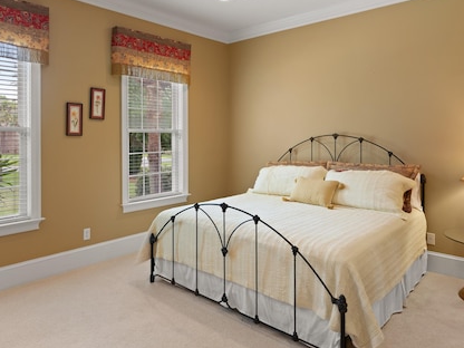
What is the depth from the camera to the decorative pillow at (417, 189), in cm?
359.4
